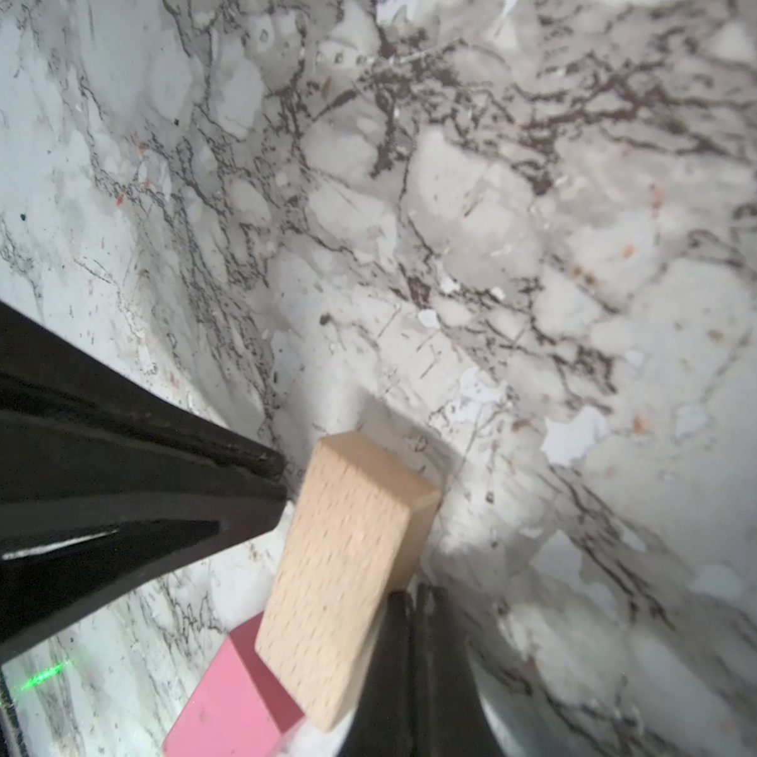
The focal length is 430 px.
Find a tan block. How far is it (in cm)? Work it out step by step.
Pixel: (366, 503)
Edge pixels: (293, 698), (386, 451)
Span in the image = sqrt((386 - 293)^2 + (698 - 451)^2) = 264 px
Physical span: about 5.9 cm
Depth = focal length * physical span / span in the image = 430 * 5.9 / 264 = 9.6 cm
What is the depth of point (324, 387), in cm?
11.7
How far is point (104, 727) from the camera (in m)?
0.197
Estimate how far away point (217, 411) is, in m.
0.144
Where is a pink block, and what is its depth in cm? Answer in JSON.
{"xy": [240, 716], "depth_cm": 11.6}
